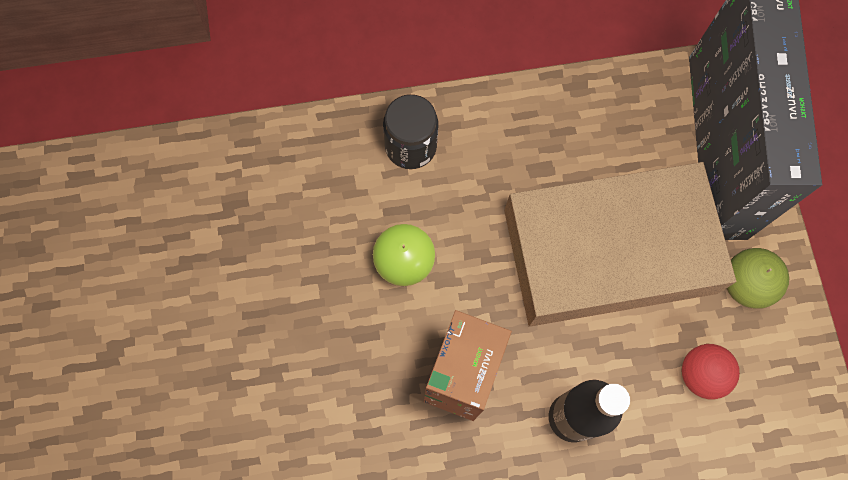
The real-world distance between point column 698, row 153 and the jar located at column 410, row 131 is approximately 0.39m.
The ball located at column 710, row 371 sits 1.04m from the camera.
Measured from the camera, the closer of point column 236, row 26 and the jar located at column 410, row 131 is the jar located at column 410, row 131.
Looking through the camera, the box located at column 754, row 113 is about 0.98m away.
Point column 576, row 371 lies at roughly 1.10m from the camera.
